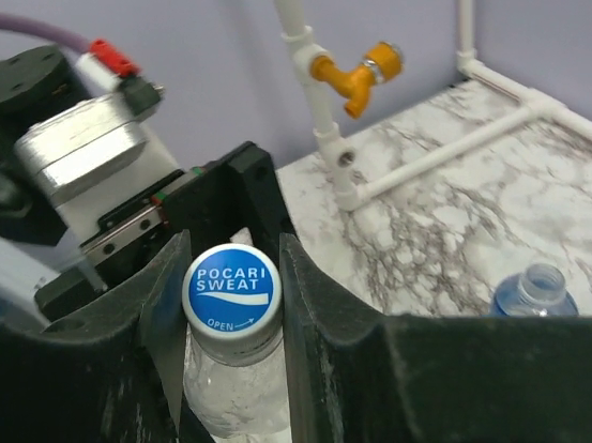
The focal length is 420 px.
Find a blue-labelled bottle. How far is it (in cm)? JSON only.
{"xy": [534, 292], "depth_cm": 32.6}
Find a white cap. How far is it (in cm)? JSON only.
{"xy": [232, 283], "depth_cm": 11.6}
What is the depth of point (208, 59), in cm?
68.7
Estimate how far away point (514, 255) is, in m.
0.557
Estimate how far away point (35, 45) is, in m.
0.597
